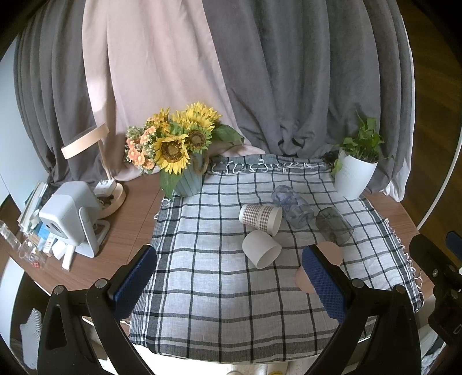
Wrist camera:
Q: Check whether the width of the white cup at 260,247 is under 80 mm.
A: Yep.
Q: Which of the patterned paper cup at 265,218 and the white cup at 260,247 is at the front, depth-wise?
A: The white cup.
Q: Which is at less depth: the checked cloth at 206,303 or the white plant pot?
A: The checked cloth.
